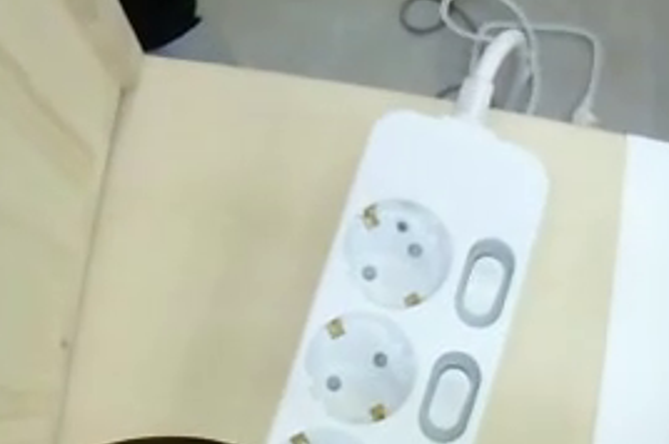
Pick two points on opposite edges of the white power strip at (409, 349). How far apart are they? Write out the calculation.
Actual span ≈ 6.8 cm
Opposite edges: (307, 316), (494, 377)
Span in pixels = √((494 − 307)² + (377 − 316)²) = 197 px
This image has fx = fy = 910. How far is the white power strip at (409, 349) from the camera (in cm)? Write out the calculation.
Depth = focal length × actual span ÷ span in pixels = 910 × 6.8 ÷ 197 = 31.4 cm
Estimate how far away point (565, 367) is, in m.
0.350
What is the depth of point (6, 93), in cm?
23.2
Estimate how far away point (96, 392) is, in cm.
34.4
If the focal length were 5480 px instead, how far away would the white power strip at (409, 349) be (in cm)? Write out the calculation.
Depth = focal length × actual span ÷ span in pixels = 5480 × 6.8 ÷ 197 = 189.2 cm
